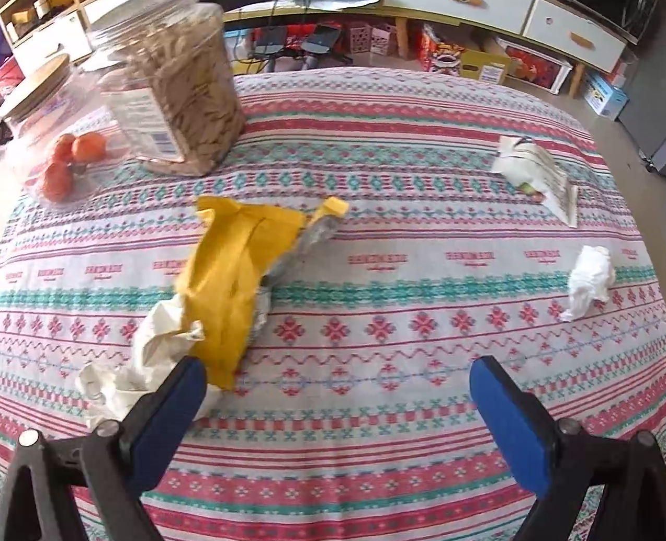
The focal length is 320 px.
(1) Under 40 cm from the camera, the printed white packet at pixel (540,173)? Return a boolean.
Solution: true
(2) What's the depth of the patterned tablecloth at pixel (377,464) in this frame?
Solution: Looks like 15.9 cm.
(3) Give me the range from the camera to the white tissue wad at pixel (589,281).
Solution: About 17.6 cm from the camera.
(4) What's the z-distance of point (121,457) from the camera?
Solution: Looks like 6.0 cm.
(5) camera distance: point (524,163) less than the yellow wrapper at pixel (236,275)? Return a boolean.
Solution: false
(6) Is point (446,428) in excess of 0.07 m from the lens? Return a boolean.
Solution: true
